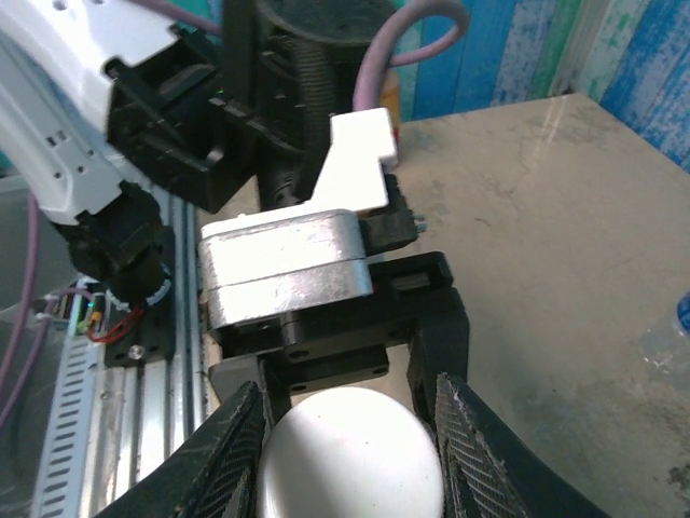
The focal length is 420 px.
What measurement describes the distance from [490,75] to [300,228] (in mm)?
799

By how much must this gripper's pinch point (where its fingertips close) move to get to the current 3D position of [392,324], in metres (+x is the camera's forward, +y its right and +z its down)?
(0.064, 0.017, -0.007)

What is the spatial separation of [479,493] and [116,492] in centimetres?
40.0

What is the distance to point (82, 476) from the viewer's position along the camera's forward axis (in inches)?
14.61

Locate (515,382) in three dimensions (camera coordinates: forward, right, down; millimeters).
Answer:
(417, 169, 125)

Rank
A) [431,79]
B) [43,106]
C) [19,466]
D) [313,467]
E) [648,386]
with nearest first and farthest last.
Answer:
1. [313,467]
2. [43,106]
3. [19,466]
4. [648,386]
5. [431,79]

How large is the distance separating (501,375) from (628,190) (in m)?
0.369

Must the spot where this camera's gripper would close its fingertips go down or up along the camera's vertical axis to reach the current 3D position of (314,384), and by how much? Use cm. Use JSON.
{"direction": "down", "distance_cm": 2.5}

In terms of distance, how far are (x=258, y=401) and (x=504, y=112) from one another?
2.516 feet

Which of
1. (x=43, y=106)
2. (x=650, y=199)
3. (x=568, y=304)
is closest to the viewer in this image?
(x=43, y=106)

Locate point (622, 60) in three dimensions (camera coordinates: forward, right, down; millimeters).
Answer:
(706, 469, -330)

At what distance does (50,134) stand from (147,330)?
22.0cm

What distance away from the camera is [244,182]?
0.784 feet

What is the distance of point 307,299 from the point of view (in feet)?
0.341

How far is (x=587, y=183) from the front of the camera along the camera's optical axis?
608 millimetres

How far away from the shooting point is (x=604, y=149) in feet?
2.168

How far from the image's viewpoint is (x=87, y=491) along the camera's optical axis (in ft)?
1.192

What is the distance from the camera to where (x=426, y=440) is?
0.285ft

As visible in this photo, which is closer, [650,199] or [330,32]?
[330,32]

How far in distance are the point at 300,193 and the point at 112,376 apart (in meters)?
0.359

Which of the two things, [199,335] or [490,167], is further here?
[490,167]

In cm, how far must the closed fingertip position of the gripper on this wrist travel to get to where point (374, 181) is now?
5.8

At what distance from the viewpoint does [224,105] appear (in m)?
0.187

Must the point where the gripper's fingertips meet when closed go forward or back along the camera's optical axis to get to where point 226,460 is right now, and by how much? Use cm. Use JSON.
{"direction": "back", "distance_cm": 2.6}

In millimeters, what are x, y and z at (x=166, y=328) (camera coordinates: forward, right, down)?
(462, -196, 79)

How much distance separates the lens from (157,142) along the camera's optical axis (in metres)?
0.213
